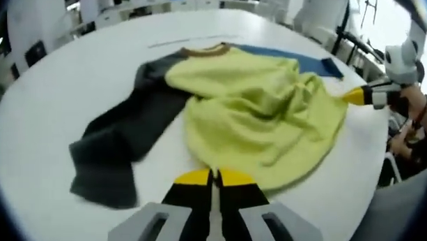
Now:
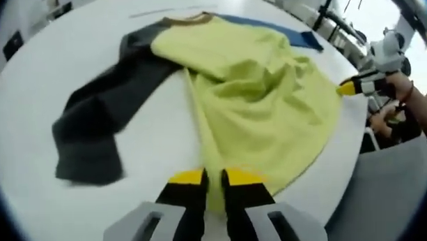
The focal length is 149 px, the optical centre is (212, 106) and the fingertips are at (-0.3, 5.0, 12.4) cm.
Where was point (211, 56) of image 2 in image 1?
[225, 86]
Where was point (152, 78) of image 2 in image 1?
[166, 111]
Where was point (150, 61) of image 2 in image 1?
[165, 92]
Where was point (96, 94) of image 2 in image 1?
[112, 124]
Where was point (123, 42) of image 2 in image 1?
[139, 72]
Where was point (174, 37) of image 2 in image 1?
[190, 68]
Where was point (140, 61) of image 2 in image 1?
[154, 91]
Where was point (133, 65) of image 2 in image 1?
[148, 96]
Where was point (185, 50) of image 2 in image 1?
[200, 81]
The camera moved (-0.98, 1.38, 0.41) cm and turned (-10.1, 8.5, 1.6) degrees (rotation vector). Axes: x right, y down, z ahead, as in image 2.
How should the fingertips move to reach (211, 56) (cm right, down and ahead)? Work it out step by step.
Same point in image 1: (225, 86)
Lens distortion: too large to triangulate
Estimated depth ≈ 20.2 cm
Right of the camera = (x - centre x) × depth / focal length = (211 - 212) × 20.2 / 149 = -0.1 cm
Down from the camera = (y - centre y) × depth / focal length = (56 - 106) × 20.2 / 149 = -6.8 cm
Offset = (right, down, depth) - fingertips = (-0.1, -6.8, 20.2) - (-0.3, 5.0, 12.4) = (0.2, -11.8, 7.8) cm
Would closing now pinch that exact spot? no
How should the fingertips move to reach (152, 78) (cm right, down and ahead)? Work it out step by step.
Same point in image 1: (166, 111)
Lens distortion: too large to triangulate
Estimated depth ≈ 18.4 cm
Right of the camera ≈ -8.1 cm
Down from the camera ≈ -3.7 cm
Offset = (right, down, depth) - fingertips = (-8.1, -3.7, 18.4) - (-0.3, 5.0, 12.4) = (-7.8, -8.7, 6.0) cm
Would closing now pinch that exact spot? no
